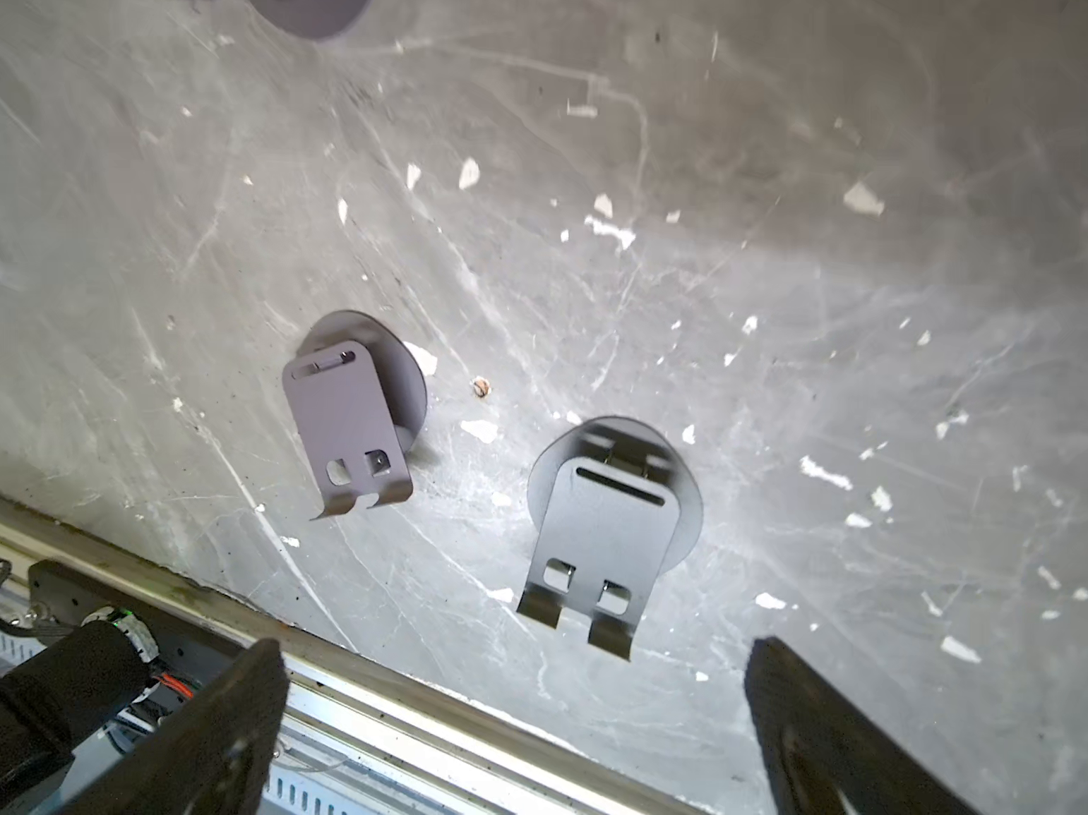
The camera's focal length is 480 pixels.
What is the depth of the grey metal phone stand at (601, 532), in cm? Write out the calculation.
Real span: about 9.5 cm
Edge pixels: (569, 608), (648, 426)
Apparent span = sqrt((648 - 569)^2 + (608 - 426)^2) = 198 px
Distance = focal length * real span / apparent span = 480 * 9.5 / 198 = 23.0 cm
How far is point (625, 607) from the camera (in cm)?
23.6
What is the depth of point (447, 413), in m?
0.259
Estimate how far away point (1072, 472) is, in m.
0.189
